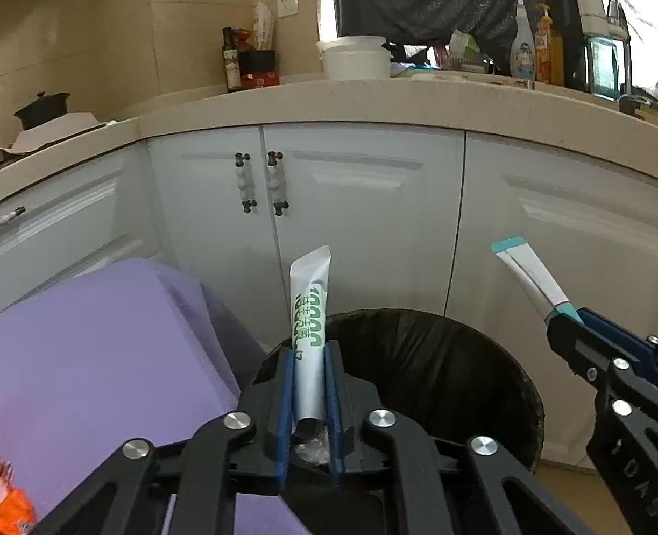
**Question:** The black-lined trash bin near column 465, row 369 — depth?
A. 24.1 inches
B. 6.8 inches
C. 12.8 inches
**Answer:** C

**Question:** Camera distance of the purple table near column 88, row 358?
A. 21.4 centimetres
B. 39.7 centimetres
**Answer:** A

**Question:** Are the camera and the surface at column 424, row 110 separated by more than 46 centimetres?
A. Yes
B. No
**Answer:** B

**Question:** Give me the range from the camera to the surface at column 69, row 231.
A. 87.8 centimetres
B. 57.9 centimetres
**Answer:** B

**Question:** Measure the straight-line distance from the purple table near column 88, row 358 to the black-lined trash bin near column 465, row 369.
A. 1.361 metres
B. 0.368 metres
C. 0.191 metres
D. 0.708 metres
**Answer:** B

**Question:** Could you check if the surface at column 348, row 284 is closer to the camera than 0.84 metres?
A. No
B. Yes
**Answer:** B

